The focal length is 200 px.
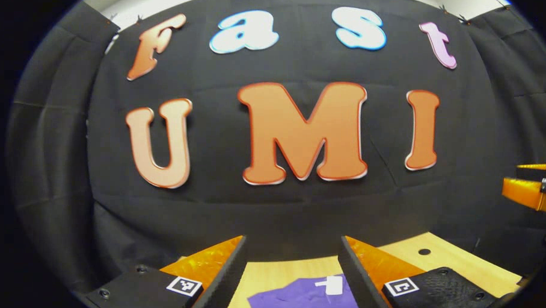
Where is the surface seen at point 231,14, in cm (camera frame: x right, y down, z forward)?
(-15.5, -52.6, 47.5)

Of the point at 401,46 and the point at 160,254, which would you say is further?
the point at 160,254

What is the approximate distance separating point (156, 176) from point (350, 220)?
2.453ft

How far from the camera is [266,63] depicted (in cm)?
51.3

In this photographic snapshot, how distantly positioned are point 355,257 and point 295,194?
51.8 cm

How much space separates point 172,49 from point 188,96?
23.2 cm

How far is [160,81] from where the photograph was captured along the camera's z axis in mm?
532

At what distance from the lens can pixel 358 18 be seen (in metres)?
0.467

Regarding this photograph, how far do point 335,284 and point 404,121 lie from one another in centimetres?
68.0

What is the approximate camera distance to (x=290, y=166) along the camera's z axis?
0.579 meters

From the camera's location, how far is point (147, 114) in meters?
0.560

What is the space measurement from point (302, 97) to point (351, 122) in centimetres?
17.4

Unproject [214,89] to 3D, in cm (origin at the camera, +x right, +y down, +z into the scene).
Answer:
(-17.8, -21.6, 52.7)

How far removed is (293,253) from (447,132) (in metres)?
0.869

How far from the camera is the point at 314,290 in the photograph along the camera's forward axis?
1.518 ft

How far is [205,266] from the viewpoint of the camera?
0.092 m

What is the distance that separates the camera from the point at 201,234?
0.649 m

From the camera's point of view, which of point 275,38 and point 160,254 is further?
point 160,254

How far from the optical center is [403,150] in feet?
1.872

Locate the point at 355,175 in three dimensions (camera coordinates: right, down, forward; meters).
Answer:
(0.271, 0.082, 0.593)
